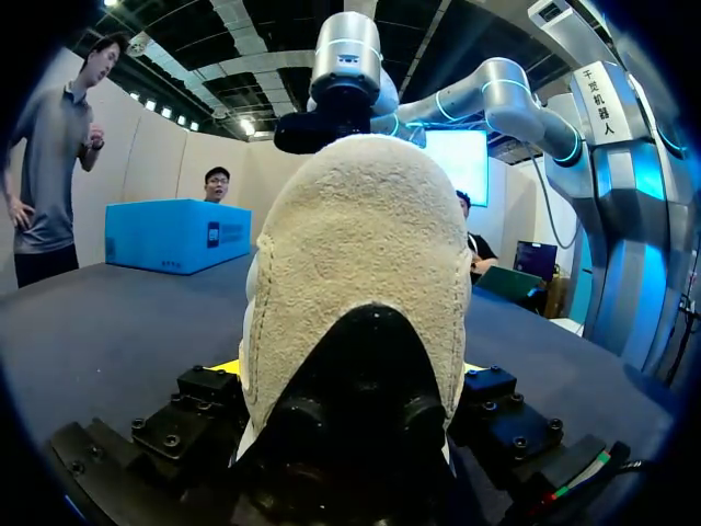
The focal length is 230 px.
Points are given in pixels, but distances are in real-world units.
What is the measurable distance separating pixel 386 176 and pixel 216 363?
0.539 ft

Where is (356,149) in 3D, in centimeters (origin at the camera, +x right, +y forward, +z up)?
(0.2, 6.7, 3.8)

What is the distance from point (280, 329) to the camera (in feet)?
0.205

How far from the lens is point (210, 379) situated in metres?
0.067

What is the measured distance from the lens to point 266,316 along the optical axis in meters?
0.063

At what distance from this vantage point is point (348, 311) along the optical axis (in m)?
0.062

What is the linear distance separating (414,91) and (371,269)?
5.514m

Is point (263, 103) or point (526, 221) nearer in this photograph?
point (526, 221)

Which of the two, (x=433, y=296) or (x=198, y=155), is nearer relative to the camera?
(x=433, y=296)

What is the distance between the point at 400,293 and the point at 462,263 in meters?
0.025

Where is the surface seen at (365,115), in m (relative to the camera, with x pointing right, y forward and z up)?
(0.021, 0.253, 0.197)

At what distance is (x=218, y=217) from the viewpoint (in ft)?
1.506

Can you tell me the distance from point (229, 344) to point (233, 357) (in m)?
0.021

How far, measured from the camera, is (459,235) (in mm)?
73

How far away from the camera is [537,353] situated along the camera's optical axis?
0.593ft

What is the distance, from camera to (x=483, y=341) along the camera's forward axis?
22.0cm

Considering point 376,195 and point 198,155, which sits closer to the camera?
point 376,195

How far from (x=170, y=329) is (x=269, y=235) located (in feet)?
0.615

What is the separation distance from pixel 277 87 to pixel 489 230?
15.872 ft

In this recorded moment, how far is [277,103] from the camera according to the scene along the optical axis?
4177mm

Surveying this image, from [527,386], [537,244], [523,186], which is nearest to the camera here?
[527,386]

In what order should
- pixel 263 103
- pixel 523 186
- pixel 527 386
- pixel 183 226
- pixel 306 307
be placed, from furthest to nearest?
1. pixel 263 103
2. pixel 523 186
3. pixel 183 226
4. pixel 527 386
5. pixel 306 307

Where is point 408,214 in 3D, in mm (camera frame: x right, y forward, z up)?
(18, 68, 16)
